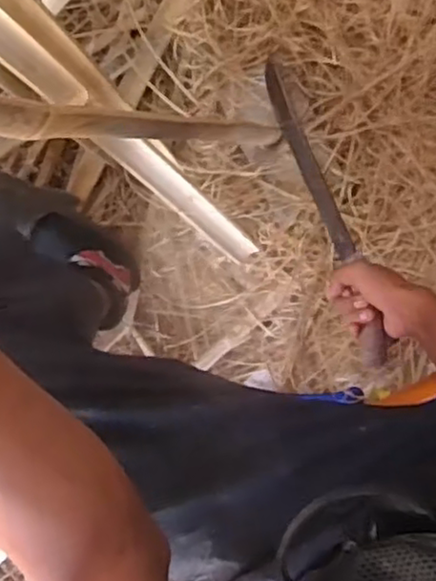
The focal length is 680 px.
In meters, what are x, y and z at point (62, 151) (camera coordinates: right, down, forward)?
(-0.215, -0.193, 0.946)

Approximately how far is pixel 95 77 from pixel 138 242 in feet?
1.016

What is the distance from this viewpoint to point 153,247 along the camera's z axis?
38.75 inches

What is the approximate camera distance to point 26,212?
2.888ft

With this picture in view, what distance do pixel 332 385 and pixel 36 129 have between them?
62.6 cm

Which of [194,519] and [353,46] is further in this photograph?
[353,46]

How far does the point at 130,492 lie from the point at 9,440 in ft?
0.338

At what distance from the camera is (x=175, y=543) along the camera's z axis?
1.787 ft

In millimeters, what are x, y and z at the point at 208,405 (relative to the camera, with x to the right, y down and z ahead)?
(-8, 96, 565)

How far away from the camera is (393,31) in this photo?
2.675 feet

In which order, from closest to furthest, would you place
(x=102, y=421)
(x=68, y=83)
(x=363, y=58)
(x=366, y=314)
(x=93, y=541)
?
(x=93, y=541) → (x=102, y=421) → (x=68, y=83) → (x=366, y=314) → (x=363, y=58)

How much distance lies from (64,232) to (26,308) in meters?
0.399

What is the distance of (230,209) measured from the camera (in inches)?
36.01

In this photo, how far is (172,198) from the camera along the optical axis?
2.604ft

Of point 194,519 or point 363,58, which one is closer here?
point 194,519

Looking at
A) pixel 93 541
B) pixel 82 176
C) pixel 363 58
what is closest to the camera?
pixel 93 541

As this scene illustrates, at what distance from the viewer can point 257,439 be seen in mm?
566

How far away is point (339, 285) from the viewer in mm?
779

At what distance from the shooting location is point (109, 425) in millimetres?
523

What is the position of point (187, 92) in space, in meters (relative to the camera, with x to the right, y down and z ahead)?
(-0.040, -0.263, 0.903)

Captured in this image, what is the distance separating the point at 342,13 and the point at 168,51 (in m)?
0.229

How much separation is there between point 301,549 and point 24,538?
0.239m

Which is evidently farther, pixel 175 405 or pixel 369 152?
pixel 369 152
